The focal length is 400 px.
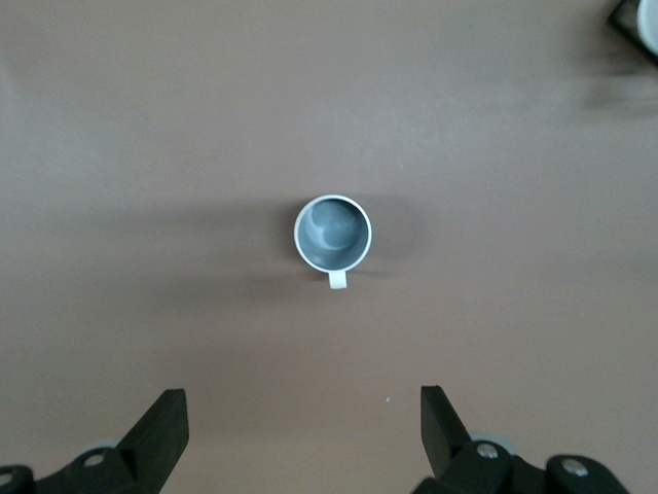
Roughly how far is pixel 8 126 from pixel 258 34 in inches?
13.11

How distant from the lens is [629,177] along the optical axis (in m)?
0.491

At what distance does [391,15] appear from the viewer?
1.498ft

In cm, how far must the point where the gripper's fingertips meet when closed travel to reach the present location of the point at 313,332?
38.5

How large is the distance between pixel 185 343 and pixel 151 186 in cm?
21.7

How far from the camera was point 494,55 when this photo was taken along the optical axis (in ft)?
1.520

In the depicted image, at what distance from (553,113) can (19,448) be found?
877 millimetres

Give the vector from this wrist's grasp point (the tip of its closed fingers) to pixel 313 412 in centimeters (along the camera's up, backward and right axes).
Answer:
(-17.6, -40.8, -1.6)

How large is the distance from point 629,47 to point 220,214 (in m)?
0.527

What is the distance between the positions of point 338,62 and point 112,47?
270 mm

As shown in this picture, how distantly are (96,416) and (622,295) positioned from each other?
2.488 ft

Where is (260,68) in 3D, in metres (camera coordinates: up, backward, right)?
(0.215, -0.472, -0.085)

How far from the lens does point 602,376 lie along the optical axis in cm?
55.0

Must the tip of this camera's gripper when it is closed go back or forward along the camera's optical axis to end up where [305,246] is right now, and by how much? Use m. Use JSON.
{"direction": "forward", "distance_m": 0.315}

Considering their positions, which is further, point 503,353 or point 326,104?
point 503,353

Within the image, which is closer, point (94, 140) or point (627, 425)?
point (94, 140)

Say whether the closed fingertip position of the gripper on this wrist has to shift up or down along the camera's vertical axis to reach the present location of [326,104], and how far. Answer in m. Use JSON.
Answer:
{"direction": "up", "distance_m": 0.234}

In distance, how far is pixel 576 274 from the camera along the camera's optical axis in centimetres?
51.9

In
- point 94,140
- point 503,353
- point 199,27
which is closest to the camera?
point 199,27

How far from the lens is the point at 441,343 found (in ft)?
1.786

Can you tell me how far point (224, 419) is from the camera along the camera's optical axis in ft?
1.890

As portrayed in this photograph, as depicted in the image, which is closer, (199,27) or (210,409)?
(199,27)

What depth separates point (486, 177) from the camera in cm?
49.5

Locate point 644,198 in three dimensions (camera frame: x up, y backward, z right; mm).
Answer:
(64, -496, 393)

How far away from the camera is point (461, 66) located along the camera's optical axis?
46.7cm

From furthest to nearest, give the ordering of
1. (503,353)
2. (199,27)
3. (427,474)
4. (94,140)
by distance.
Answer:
(427,474) > (503,353) > (94,140) > (199,27)

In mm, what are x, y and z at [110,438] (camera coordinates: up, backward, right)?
(-283, -586, -329)
